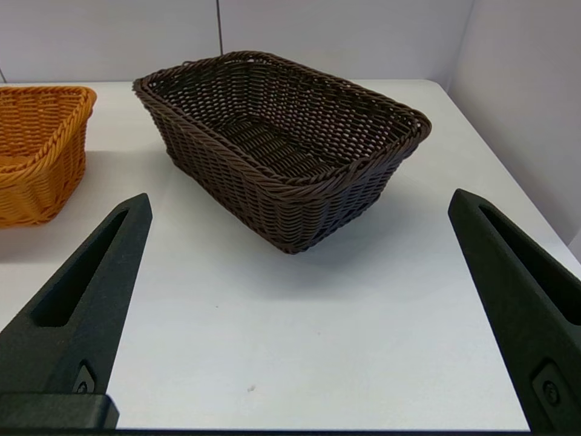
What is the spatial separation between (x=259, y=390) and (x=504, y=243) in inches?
8.73

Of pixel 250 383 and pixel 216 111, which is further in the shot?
pixel 216 111

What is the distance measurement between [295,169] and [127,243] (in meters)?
0.394

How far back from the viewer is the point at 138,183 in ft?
1.527

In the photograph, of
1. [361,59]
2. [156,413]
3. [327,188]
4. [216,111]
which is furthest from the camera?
[361,59]

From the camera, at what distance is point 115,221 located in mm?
103

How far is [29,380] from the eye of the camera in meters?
0.062

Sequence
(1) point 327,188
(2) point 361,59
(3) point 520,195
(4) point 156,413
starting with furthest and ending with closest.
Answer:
(2) point 361,59
(3) point 520,195
(1) point 327,188
(4) point 156,413

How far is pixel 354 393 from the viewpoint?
274mm

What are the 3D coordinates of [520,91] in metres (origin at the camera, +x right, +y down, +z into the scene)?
(0.295, -0.163, 0.522)

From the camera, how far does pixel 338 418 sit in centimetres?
26.2

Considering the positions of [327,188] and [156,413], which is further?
[327,188]

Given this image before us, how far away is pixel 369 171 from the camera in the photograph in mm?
338

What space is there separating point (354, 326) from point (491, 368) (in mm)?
101

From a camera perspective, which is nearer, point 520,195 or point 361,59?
point 520,195

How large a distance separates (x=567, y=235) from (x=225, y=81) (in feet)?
1.497

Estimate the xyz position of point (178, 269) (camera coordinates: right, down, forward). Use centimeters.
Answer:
(-10.5, 4.8, 36.0)

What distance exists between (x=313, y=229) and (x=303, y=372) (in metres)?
0.122

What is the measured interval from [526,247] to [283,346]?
0.231 m

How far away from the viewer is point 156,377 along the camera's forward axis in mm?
278

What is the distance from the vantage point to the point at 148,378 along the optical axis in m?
0.278

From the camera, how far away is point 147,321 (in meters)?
0.314

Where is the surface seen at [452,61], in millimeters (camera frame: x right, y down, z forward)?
(285, -276, 708)
